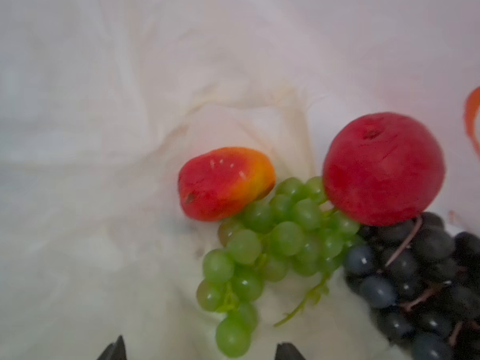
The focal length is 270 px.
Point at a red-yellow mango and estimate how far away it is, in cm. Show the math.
Position in the image: (224, 182)
Edges: (179, 198), (273, 165)
Apparent size = √((273 − 179)² + (198 − 165)²) = 100 px
Real size ≈ 6.5 cm
Depth = focal length × real size / apparent size = 270 × 6.5 / 100 = 17.6 cm
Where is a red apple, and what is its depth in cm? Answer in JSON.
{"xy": [382, 168], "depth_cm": 14.1}
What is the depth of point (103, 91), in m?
0.242
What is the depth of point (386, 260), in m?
0.163
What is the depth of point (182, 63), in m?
0.280
